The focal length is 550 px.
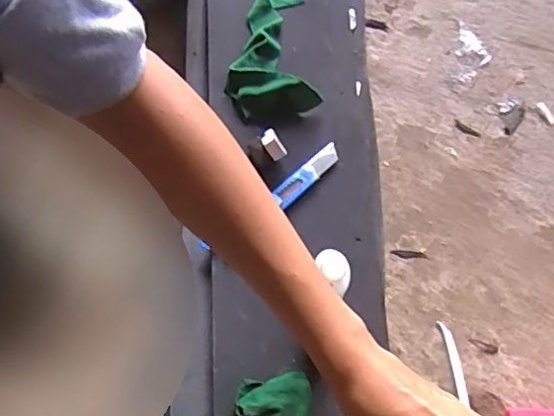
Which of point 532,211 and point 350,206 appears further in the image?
point 532,211

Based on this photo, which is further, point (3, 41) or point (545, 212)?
point (545, 212)

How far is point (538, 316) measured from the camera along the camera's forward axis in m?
0.559

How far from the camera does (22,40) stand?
0.255m

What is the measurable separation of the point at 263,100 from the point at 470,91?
263 millimetres

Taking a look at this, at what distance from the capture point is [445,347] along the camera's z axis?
21.32 inches

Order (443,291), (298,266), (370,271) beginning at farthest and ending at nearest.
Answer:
(443,291) > (370,271) > (298,266)

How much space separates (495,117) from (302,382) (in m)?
0.396

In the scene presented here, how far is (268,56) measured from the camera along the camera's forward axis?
1.985 ft

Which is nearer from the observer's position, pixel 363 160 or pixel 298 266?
pixel 298 266

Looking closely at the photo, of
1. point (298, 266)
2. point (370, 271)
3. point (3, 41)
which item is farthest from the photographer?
point (370, 271)

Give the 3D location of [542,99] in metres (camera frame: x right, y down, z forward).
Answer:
(0.315, -0.128, 0.660)

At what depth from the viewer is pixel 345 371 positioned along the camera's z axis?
323 mm

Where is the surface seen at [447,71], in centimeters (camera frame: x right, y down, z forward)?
(20.9, -16.6, 68.2)

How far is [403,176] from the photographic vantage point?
62.3 cm

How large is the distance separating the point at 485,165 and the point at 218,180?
1.368 feet

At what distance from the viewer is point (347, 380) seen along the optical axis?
32.5cm

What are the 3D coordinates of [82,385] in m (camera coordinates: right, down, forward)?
(-0.185, 0.169, 0.513)

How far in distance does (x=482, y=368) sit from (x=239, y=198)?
35.4 cm

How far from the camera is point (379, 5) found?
2.347 feet

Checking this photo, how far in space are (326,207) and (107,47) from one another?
30.7 centimetres

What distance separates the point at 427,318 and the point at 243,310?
19.5 cm

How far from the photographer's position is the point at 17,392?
50.4 cm
